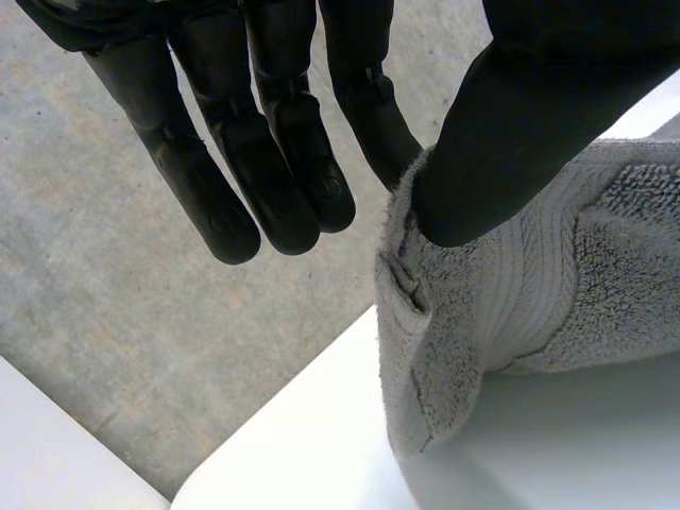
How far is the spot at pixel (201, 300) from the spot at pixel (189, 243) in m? 0.079 meters
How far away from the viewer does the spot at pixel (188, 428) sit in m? 0.581 meters
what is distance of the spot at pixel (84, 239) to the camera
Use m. 0.528 meters
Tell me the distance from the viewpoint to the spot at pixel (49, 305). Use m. 0.523 meters
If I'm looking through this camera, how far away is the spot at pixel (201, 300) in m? 0.574 meters
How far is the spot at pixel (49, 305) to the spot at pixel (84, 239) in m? 0.094 meters
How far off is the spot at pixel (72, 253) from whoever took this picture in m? 0.526 meters
